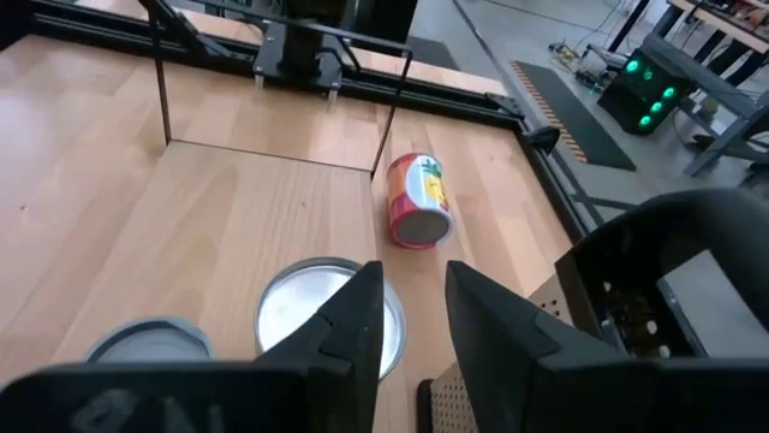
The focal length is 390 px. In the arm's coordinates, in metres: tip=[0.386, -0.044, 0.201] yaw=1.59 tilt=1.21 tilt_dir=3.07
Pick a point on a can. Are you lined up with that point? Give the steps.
Can: pixel (421, 214)
Going straight down, the gripper lands: below the picture
Error right in the picture ~ 0.065 m
Error up in the picture ~ 0.213 m
Picture right, in the arm's axes = (cos(yaw), sin(yaw)) = (cos(1.59), sin(1.59)) = (-0.019, 1.000)
Picture up, in the arm's axes = (-sin(yaw), cos(yaw)) = (-1.000, -0.019)
Move = error right * picture right + error up * picture up = 0.065 * (-0.019, 1.000) + 0.213 * (-1.000, -0.019) = (-0.214, 0.061) m
Goal = tip + move = (0.386, -0.044) + (-0.214, 0.061) = (0.172, 0.017) m
Distance to move = sqrt((-0.214)**2 + 0.061**2) = 0.223 m
Lined up (within 0.02 m)? 0.223 >= 0.02, so no
